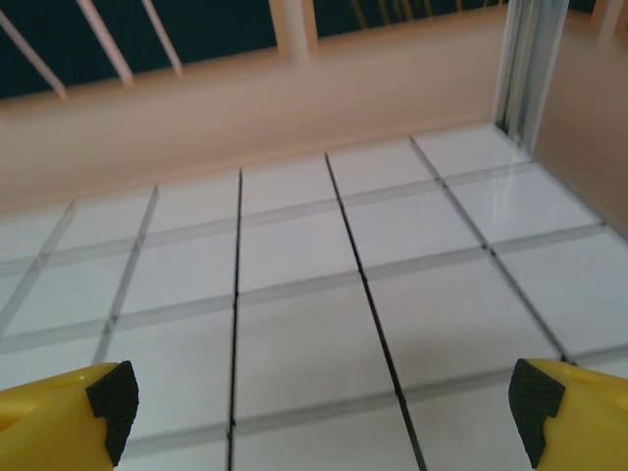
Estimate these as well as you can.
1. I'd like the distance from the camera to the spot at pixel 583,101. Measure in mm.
375 millimeters
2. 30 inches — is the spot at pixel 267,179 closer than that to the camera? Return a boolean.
true
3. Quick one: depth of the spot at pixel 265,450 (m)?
0.212 meters
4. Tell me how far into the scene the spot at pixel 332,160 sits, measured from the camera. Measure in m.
0.439 meters
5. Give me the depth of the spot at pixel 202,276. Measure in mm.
327 millimeters
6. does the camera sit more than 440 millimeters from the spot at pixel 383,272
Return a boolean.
false
